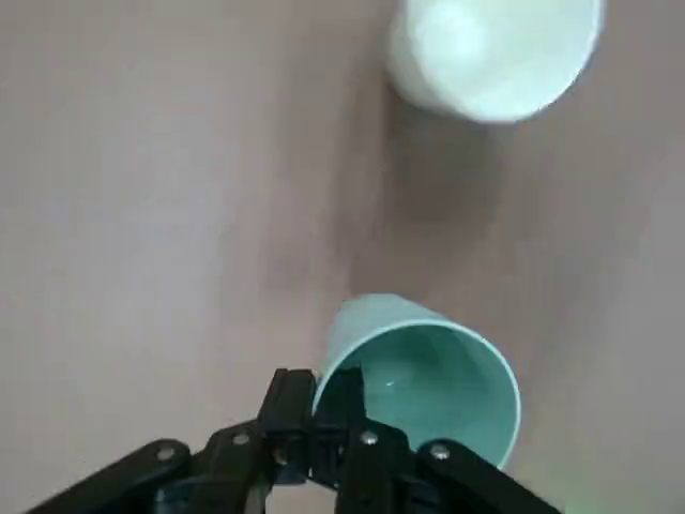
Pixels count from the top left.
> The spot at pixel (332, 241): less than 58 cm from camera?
Yes
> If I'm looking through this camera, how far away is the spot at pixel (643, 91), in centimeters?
26 cm
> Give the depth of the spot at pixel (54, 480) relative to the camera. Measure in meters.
0.27 m
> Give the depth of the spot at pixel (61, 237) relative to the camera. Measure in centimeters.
23 cm
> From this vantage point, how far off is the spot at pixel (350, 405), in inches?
5 in
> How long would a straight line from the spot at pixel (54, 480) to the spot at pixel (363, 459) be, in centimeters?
28 cm
